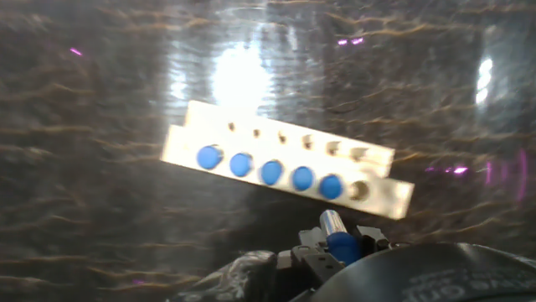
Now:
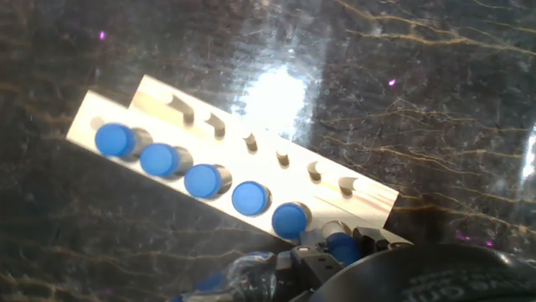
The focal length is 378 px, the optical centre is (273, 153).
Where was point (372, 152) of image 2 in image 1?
[368, 124]
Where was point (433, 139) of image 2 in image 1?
[411, 106]
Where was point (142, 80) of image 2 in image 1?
[189, 103]
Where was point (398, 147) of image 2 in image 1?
[386, 116]
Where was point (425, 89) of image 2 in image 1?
[400, 69]
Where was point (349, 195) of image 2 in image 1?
[358, 159]
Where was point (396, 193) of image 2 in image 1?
[392, 151]
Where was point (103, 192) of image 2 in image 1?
[176, 193]
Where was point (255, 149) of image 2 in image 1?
[284, 140]
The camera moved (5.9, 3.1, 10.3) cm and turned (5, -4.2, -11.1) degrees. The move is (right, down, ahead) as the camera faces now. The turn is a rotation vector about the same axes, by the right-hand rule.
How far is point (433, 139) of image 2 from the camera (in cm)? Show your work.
Match in image 1: (411, 106)
Lens distortion: small
Without the rotation = (411, 106) rotated by (-5, 4.2, 11.1) degrees = (446, 169)
Shift in y = 169 - 139 = 30 px
Pixels from centre = 169 - 153 = 16 px
Depth = (focal length × move down - pixels from centre × move ahead) / shift = (378 × 3.1 - 16 × 10.3) / 30 = (1171.8 - 164.8) / 30 = 1007 / 30 = 33.6 cm
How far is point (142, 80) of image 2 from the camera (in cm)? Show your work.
Match in image 1: (189, 103)
Lens distortion: small
Without the rotation = (189, 103) rotated by (-5, 4.2, 11.1) degrees = (226, 124)
Shift in x = 226 - 142 = 84 px
Pixels from centre = 226 - 273 = -47 px
Depth = (focal length × move right - pixels from centre × move ahead) / shift = (378 × 5.9 - (-47) × 10.3) / 84 = (2230.2 - (-484.1)) / 84 = 2714.3 / 84 = 32.3 cm
